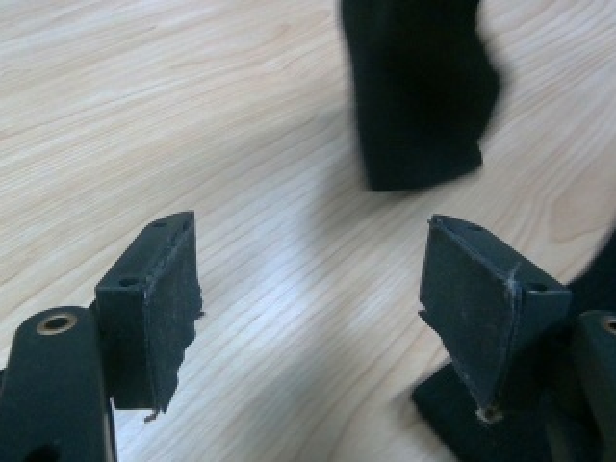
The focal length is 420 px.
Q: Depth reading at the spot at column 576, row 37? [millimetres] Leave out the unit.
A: 323
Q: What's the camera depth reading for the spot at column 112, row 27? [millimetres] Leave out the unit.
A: 289
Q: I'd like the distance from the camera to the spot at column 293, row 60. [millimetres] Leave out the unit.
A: 272
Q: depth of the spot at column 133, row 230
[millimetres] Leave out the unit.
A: 170
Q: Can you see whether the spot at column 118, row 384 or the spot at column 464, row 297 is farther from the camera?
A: spot at column 464, row 297
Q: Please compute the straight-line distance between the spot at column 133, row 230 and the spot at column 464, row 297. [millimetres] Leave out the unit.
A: 134
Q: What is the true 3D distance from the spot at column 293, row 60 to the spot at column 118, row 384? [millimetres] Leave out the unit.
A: 248
